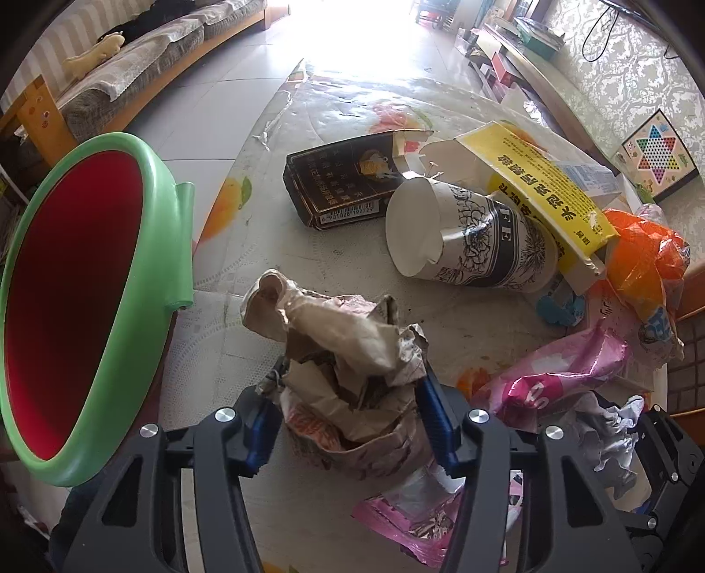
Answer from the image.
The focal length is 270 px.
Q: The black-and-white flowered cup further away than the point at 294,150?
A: No.
